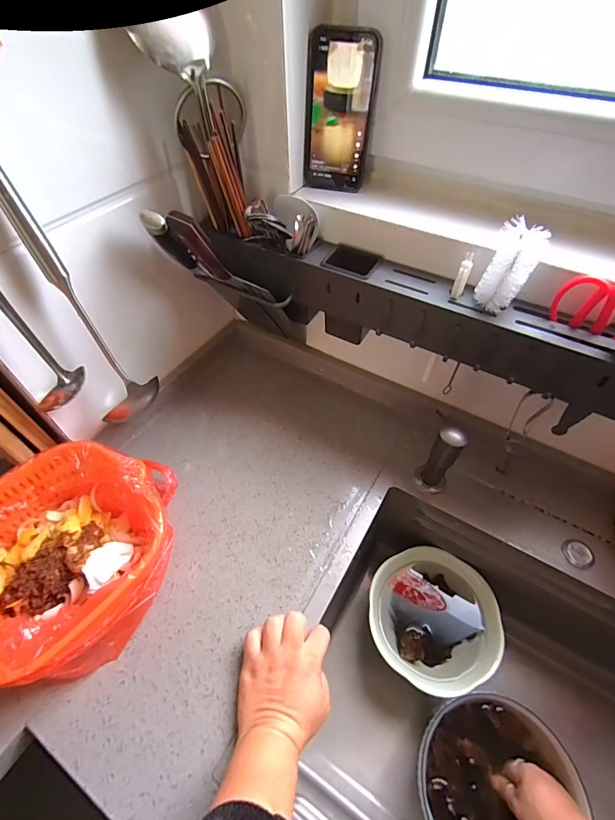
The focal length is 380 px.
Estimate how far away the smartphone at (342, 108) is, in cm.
46.4
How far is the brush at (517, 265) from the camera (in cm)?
39.9
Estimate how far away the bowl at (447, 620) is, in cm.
58.5
